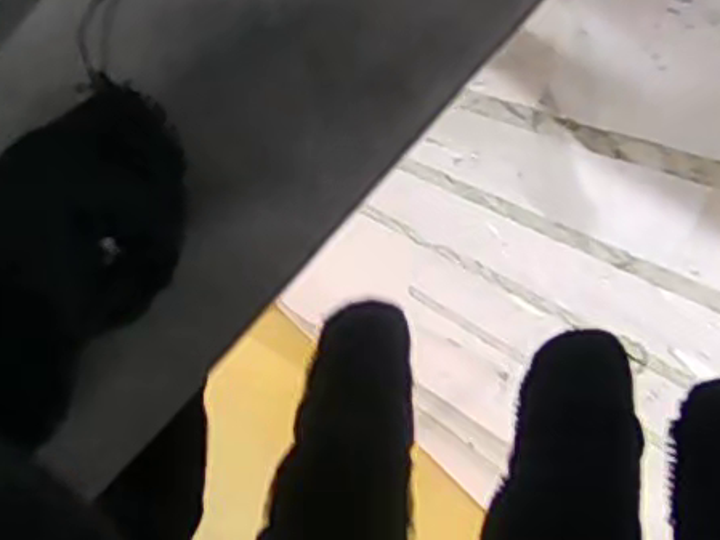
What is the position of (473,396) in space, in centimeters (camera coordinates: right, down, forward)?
(5.2, 5.9, 43.2)

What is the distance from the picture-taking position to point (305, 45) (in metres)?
0.111

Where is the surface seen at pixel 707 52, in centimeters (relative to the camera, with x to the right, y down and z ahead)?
(6.6, -4.2, 17.5)

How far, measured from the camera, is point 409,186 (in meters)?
0.323

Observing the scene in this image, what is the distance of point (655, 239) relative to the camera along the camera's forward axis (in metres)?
0.236

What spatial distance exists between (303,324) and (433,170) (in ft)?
0.955

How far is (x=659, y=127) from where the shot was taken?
200 mm

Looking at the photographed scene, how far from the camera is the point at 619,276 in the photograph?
0.261 metres

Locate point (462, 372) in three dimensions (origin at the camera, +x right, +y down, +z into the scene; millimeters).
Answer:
(45, 46, 419)

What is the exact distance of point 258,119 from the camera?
110 mm

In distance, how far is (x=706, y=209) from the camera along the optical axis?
0.694ft

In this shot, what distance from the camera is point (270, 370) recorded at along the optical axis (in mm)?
593

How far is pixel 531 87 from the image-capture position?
22.4 centimetres
